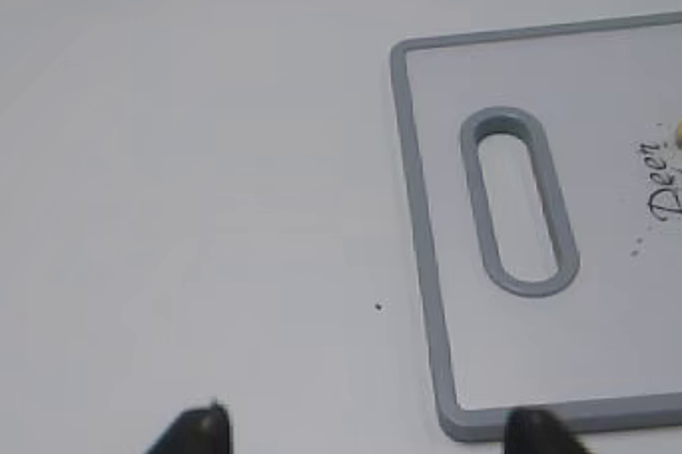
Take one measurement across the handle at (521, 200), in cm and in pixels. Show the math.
True span ≈ 3.9 cm
Endpoints: (474, 214), (558, 191)
Span in the image = √((558 - 474)² + (214 - 191)²) = 87 px
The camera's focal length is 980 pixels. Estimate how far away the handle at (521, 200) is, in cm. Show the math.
Depth = focal length · true span / span in the image = 980 · 3.9 / 87 = 43.9 cm
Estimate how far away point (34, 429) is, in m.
0.392
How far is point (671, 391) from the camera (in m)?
0.373
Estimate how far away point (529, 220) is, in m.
0.435
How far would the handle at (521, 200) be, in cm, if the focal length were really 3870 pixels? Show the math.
Depth = focal length · true span / span in the image = 3870 · 3.9 / 87 = 173.5 cm
